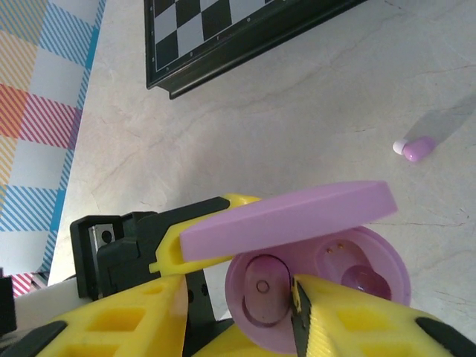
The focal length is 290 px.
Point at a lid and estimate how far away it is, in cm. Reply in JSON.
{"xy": [290, 219], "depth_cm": 6.3}
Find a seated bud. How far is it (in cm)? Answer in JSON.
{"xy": [260, 285], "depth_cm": 9.4}
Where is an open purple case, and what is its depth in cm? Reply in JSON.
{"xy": [327, 253], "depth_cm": 9.5}
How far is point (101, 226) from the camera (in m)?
0.14
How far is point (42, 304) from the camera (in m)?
0.11
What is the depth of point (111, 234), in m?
0.14
